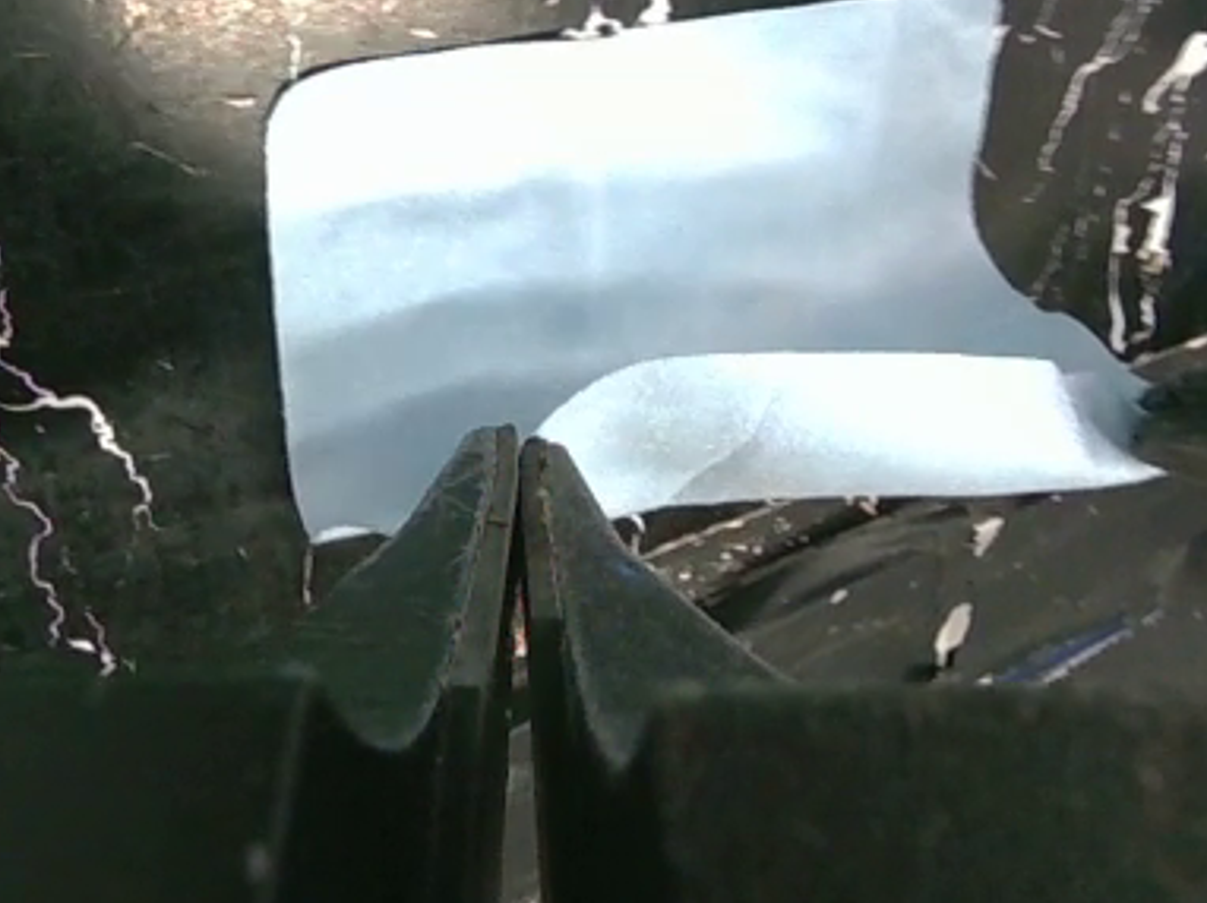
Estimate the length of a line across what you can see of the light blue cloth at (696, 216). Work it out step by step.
Real size ≈ 7.3 cm
Edge pixels: (678, 23), (723, 501)
Apparent size = √((723 - 678)² + (501 - 23)²) = 480 px
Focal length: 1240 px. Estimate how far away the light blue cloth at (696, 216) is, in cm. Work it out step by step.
Depth = focal length × real size / apparent size = 1240 × 7.3 / 480 = 18.9 cm
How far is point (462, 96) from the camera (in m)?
0.177
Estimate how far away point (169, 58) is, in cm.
15.5
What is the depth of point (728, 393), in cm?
17.1
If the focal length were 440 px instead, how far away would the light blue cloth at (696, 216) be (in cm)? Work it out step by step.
Depth = focal length × real size / apparent size = 440 × 7.3 / 480 = 6.7 cm
